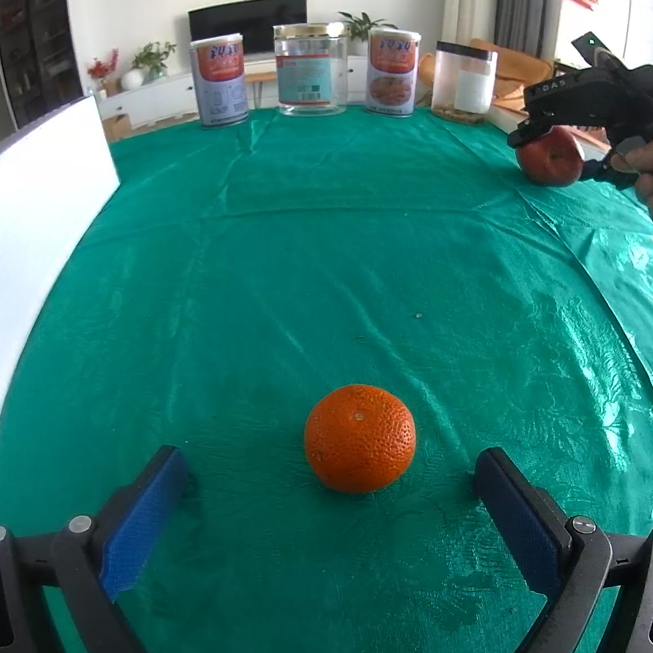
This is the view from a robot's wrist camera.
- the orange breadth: 1.3 inches
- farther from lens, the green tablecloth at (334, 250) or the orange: The green tablecloth
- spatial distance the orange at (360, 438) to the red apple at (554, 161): 11.8 inches
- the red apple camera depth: 8.7 inches
